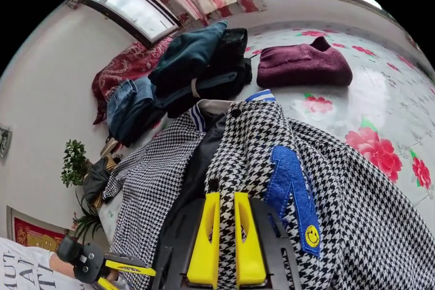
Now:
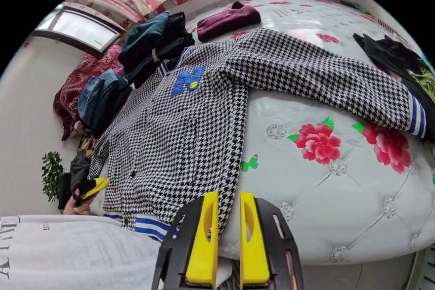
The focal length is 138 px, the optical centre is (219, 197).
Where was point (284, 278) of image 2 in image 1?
on the gripper
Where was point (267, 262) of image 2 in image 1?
on the gripper
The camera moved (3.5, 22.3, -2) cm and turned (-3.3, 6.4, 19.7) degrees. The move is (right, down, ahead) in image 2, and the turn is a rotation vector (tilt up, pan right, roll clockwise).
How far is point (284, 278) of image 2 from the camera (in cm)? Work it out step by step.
In image 1: it moves with the camera, so can't triangulate
Depth by eye ≈ 5.6 cm
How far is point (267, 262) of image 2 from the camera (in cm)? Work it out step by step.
In image 1: it moves with the camera, so can't triangulate
Depth by eye ≈ 6.5 cm
